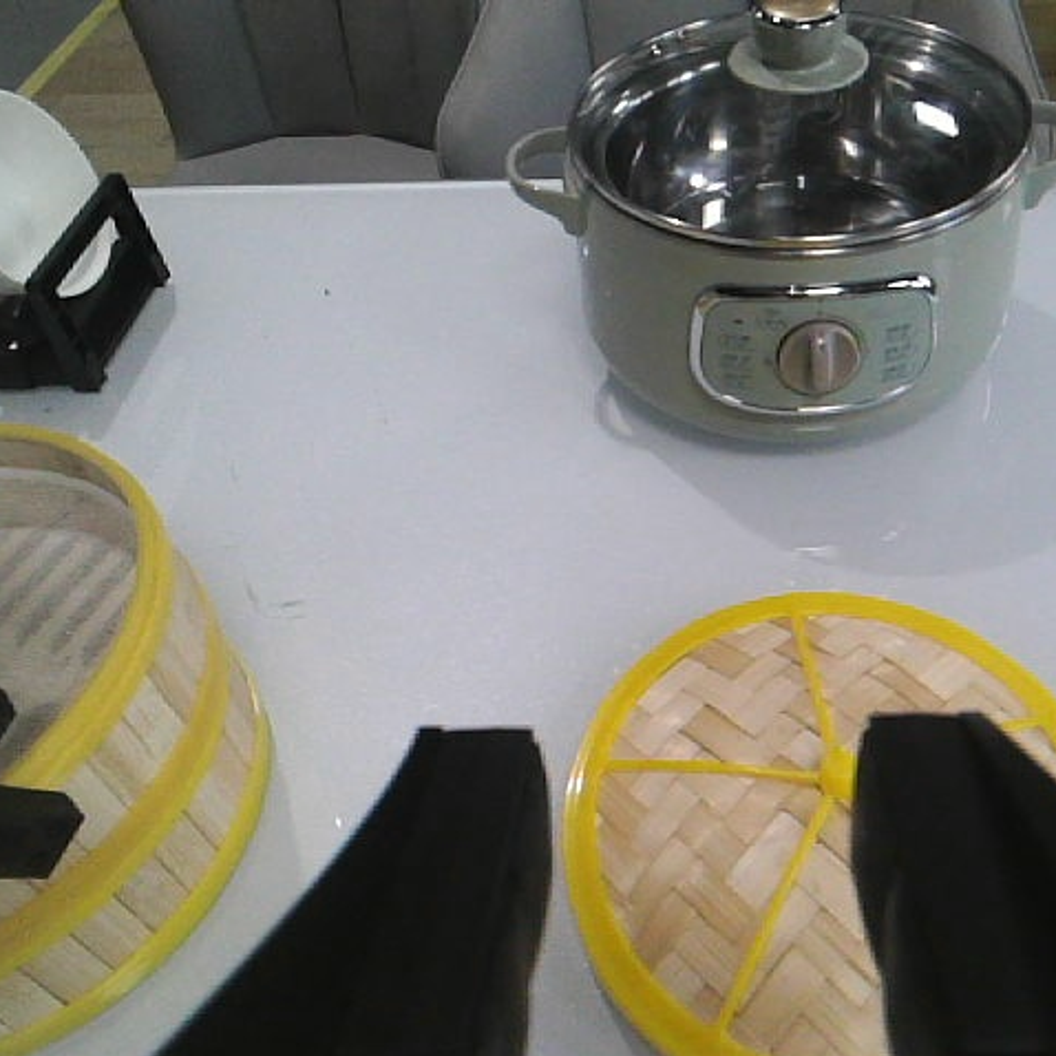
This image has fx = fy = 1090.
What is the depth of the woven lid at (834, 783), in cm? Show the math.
Real span ≈ 22.1 cm
Edges: (619, 1006), (978, 636)
Apparent span = √((978 − 619)² + (1006 − 636)²) = 516 px
Depth = focal length × real span ÷ apparent span = 1090 × 22.1 ÷ 516 = 46.7 cm
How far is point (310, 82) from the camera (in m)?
1.374
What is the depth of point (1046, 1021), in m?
0.076
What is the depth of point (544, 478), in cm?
60.4
